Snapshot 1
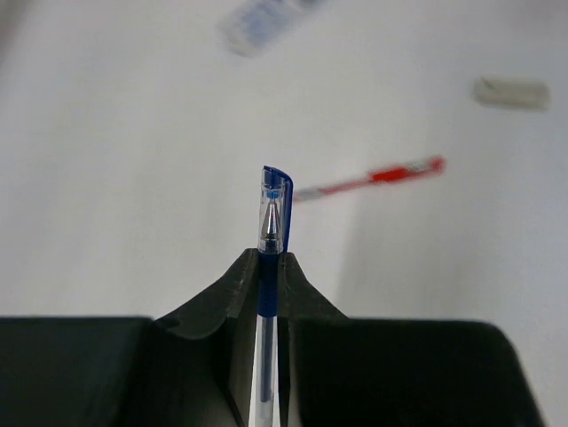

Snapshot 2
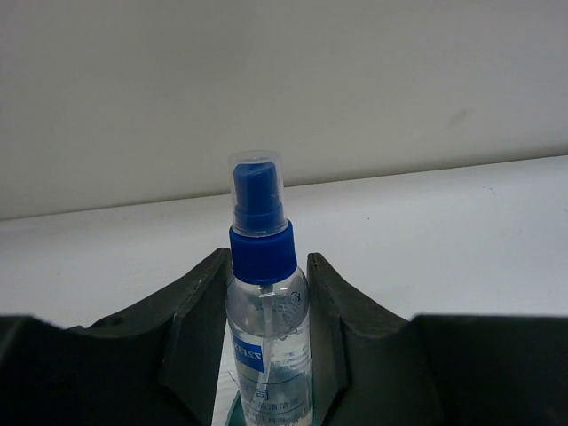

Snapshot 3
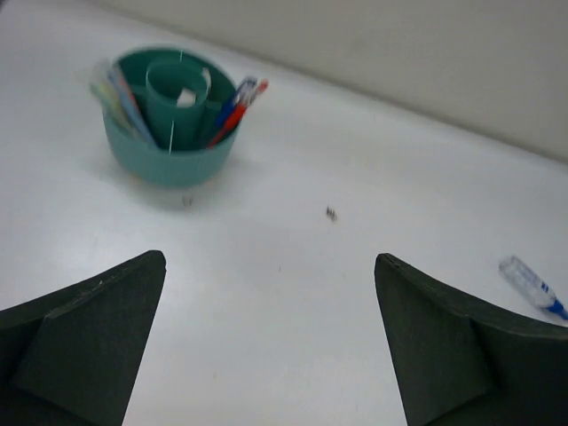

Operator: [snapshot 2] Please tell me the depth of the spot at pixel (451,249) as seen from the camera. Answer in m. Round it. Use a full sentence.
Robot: The camera sees the spot at pixel (451,249) at a depth of 0.39 metres.
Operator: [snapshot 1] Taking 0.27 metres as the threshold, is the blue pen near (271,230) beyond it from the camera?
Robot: no
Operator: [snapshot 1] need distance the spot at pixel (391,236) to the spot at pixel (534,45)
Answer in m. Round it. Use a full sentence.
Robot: The real-world distance between the spot at pixel (391,236) and the spot at pixel (534,45) is approximately 0.23 metres.
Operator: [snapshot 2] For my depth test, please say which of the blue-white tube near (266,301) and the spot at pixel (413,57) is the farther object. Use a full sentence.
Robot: Comparing the spot at pixel (413,57) and the blue-white tube near (266,301), the more distant object is the spot at pixel (413,57).
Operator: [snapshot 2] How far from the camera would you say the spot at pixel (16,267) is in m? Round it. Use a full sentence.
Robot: The photo places the spot at pixel (16,267) at a depth of 0.30 metres.
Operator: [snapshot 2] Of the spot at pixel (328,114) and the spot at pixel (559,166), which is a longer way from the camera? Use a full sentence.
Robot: Measured from the camera, the farther of the spot at pixel (328,114) and the spot at pixel (559,166) is the spot at pixel (559,166).
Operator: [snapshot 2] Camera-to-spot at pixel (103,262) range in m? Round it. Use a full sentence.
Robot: Measured from the camera, the spot at pixel (103,262) is 0.32 metres away.
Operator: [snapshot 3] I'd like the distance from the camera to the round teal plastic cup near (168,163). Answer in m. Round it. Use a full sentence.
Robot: The round teal plastic cup near (168,163) lies at roughly 0.35 metres from the camera.
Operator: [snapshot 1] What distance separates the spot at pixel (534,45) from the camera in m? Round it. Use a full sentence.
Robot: The photo places the spot at pixel (534,45) at a depth of 0.32 metres.
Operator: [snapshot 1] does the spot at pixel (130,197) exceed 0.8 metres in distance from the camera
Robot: no
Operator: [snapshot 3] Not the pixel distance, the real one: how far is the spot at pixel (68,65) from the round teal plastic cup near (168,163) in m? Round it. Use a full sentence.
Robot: The estimated distance from the round teal plastic cup near (168,163) to the spot at pixel (68,65) is 0.25 metres.
